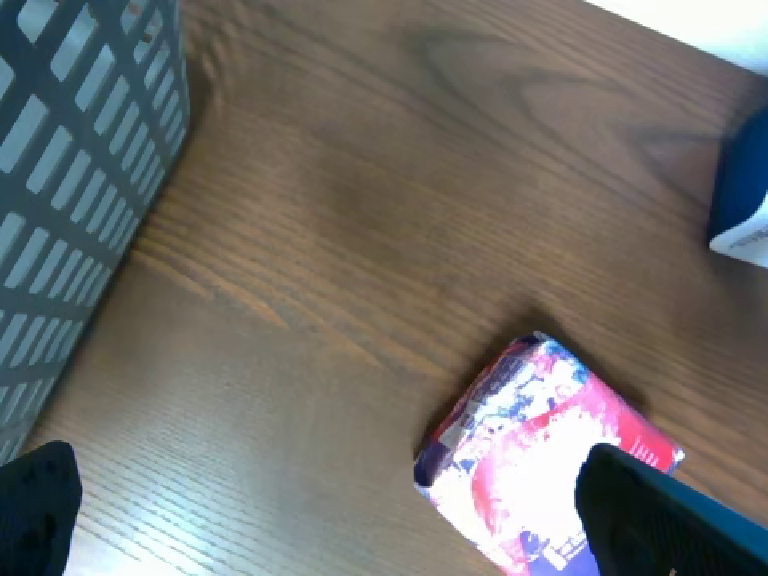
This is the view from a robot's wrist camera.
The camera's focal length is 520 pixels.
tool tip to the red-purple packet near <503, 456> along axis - 17.4 centimetres
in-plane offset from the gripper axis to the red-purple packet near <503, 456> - 11.1 centimetres right and 16.4 centimetres down
